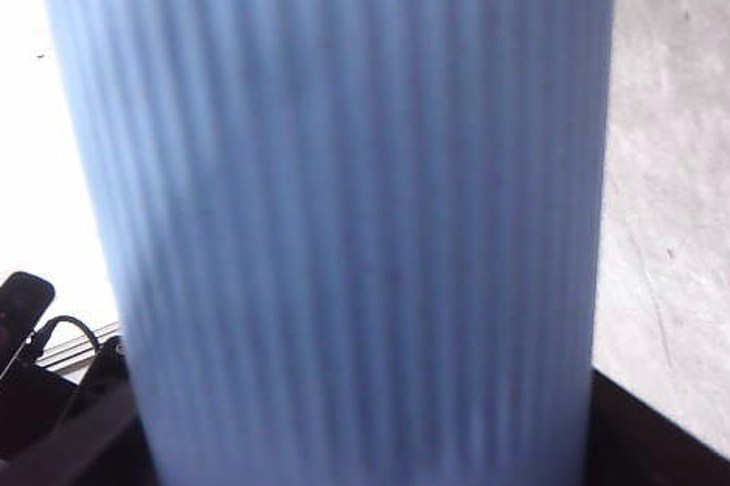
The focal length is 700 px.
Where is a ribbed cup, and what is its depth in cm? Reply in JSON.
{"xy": [333, 45], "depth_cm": 6.2}
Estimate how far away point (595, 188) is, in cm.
8.0
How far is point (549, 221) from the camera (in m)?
0.075
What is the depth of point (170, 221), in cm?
7.2
